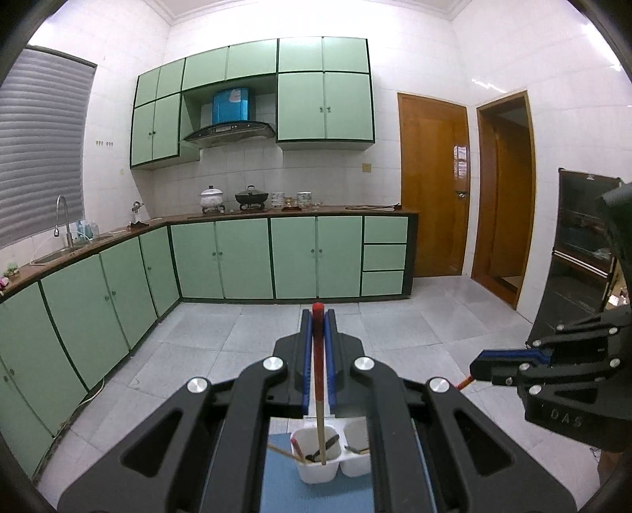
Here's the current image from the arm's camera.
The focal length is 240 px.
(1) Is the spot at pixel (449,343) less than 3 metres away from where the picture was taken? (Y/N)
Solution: Y
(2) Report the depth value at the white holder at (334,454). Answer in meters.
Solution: 0.3 metres
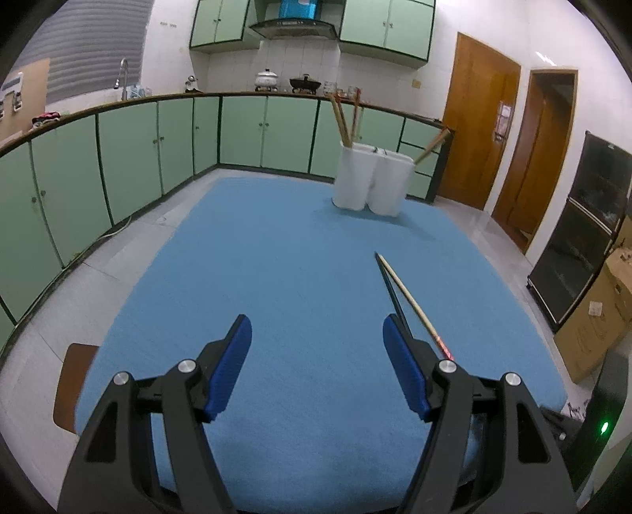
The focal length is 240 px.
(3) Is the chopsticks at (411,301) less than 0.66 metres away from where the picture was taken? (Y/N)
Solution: Y
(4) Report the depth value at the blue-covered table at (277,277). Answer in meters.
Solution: 0.3 metres
